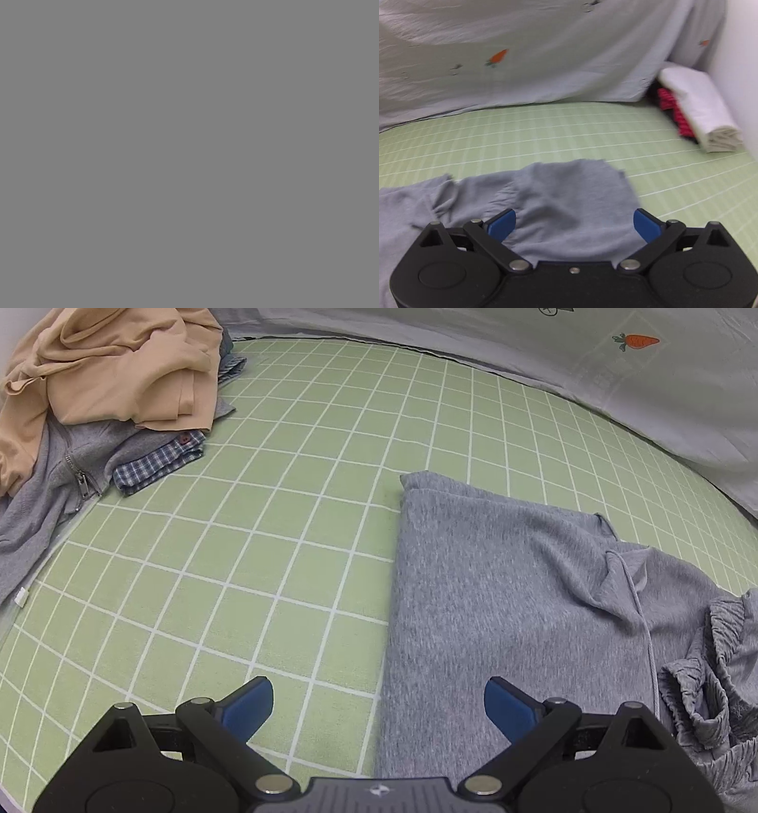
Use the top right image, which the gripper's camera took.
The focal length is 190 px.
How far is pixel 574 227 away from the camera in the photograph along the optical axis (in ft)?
0.790

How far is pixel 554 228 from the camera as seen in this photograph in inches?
9.02

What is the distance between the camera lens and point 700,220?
0.253m

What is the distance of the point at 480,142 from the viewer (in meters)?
0.388

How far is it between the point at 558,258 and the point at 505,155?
233mm

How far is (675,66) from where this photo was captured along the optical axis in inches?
19.86

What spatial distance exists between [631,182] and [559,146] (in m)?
0.160

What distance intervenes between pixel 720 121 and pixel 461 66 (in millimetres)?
693

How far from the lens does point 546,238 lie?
226 millimetres

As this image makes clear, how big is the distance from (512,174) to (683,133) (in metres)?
0.429

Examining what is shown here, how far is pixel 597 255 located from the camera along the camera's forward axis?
0.608ft

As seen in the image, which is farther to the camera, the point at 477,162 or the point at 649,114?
the point at 649,114

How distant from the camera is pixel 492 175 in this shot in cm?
28.8

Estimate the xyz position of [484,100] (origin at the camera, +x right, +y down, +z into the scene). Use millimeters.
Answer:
(-254, -163, 517)

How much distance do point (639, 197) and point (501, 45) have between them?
47.8 cm

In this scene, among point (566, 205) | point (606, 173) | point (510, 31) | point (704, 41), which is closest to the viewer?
point (566, 205)

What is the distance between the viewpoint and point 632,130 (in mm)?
453

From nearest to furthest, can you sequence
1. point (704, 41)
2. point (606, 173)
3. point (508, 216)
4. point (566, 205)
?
point (508, 216) → point (566, 205) → point (606, 173) → point (704, 41)

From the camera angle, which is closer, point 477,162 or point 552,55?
point 477,162

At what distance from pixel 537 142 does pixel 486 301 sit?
367 mm

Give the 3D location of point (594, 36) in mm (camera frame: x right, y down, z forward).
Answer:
(67, -322, 441)

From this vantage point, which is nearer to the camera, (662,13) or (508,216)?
(508,216)

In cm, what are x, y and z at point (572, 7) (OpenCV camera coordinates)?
(0.5, -37.3, 37.8)
